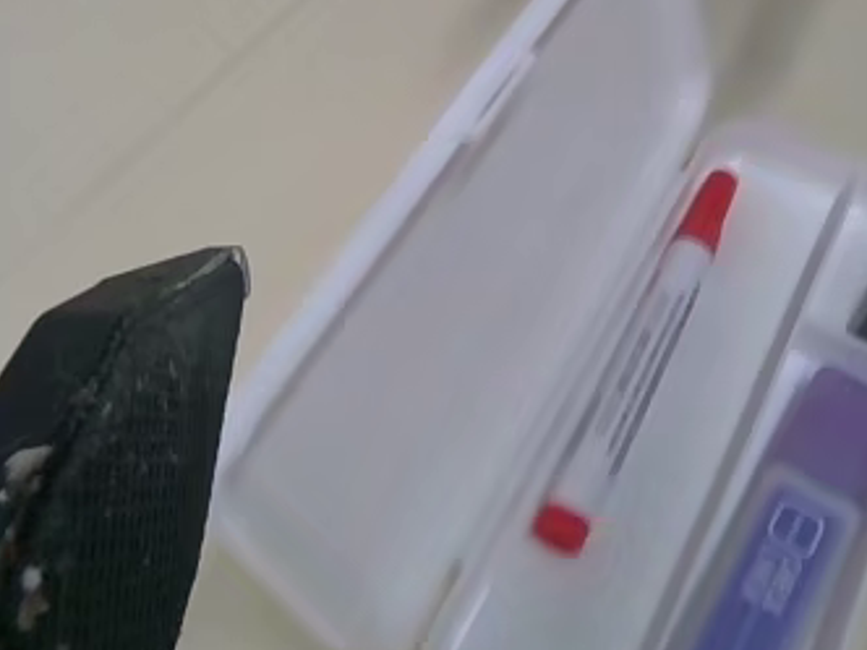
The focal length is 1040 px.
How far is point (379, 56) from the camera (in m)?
0.356
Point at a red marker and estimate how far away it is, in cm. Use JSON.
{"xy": [596, 455], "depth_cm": 26.1}
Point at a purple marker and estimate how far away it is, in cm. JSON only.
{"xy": [829, 455], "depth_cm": 25.6}
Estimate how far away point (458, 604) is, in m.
0.246
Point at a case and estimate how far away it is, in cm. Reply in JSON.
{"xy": [398, 432], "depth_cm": 21.8}
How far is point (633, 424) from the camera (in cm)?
26.9
